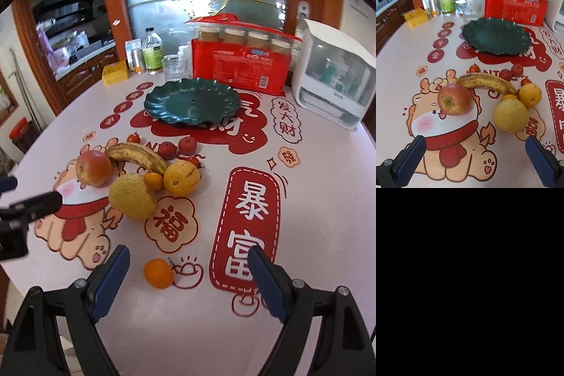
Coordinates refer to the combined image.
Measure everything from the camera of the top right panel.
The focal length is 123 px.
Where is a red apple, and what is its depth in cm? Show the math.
Pixel: (454, 99)
Edges: (437, 95), (471, 103)
Span in pixels = √((471 - 437)² + (103 - 95)²) = 35 px
Actual span ≈ 6.8 cm
Depth = focal length × actual span / span in pixels = 123 × 6.8 / 35 = 23.9 cm
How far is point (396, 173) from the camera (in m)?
0.06
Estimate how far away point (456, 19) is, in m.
0.46
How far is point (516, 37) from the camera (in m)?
0.38
